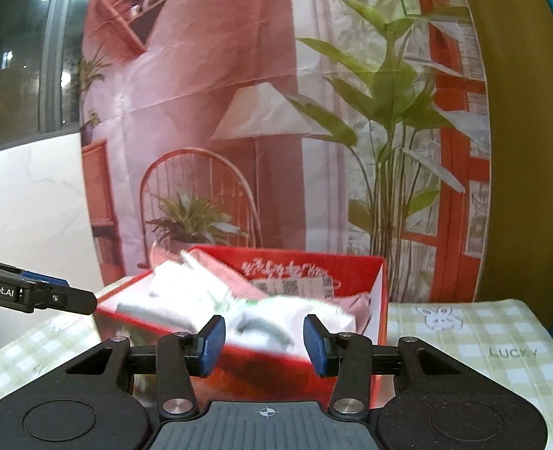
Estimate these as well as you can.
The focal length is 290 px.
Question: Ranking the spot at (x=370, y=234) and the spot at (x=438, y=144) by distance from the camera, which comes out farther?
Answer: The spot at (x=370, y=234)

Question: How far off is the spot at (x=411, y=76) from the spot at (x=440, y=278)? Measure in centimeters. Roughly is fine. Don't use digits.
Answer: Forty-one centimetres

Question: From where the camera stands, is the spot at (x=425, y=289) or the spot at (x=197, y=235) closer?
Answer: The spot at (x=425, y=289)

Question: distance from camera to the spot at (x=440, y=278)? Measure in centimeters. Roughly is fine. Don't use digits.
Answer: Fifty-three centimetres

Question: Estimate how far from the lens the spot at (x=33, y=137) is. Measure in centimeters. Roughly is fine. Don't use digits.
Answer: Ninety-two centimetres

